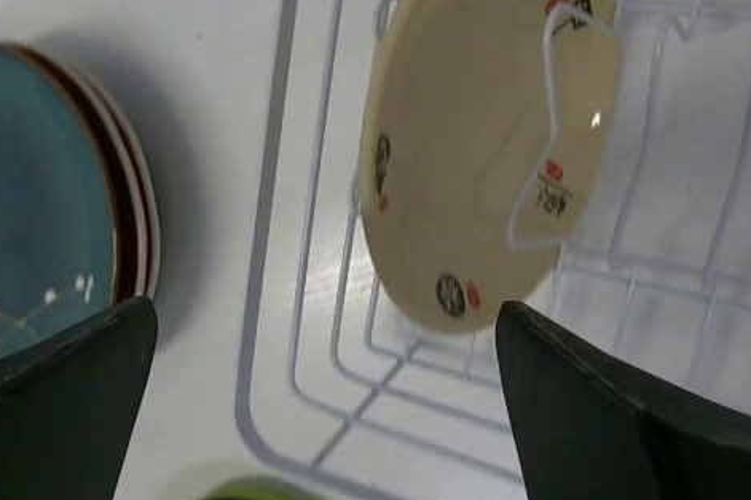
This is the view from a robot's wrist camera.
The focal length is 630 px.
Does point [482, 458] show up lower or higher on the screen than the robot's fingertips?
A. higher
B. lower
B.
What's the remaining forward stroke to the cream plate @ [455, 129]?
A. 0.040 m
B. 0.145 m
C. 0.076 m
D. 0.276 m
C.
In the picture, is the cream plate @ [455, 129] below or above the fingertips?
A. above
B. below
A.
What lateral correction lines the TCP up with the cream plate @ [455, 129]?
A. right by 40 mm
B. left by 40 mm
A.
